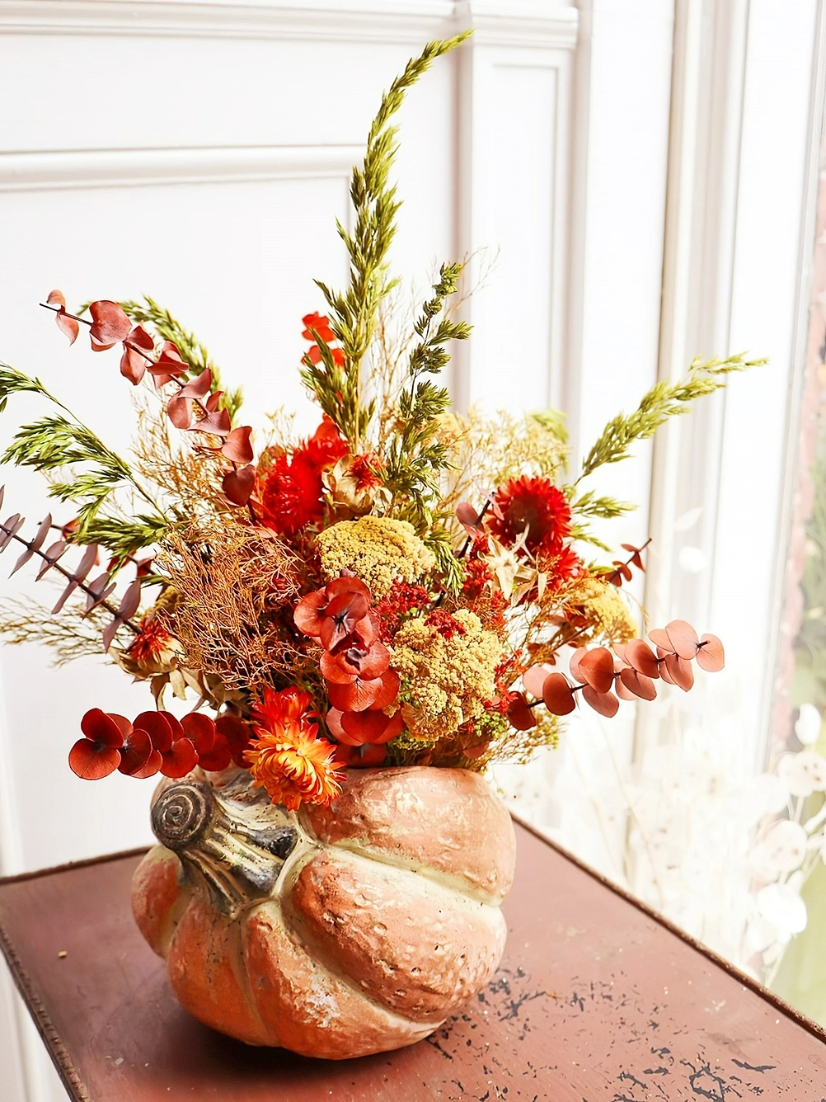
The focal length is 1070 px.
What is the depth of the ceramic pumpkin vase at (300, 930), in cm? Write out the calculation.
Endpoints: (131, 882), (512, 882)
Physical size ≈ 26.1 cm
Size in the image = 512 - 131 = 381 px
Depth = focal length · physical size / size in the image = 1070 · 26.1 / 381 = 73.3 cm
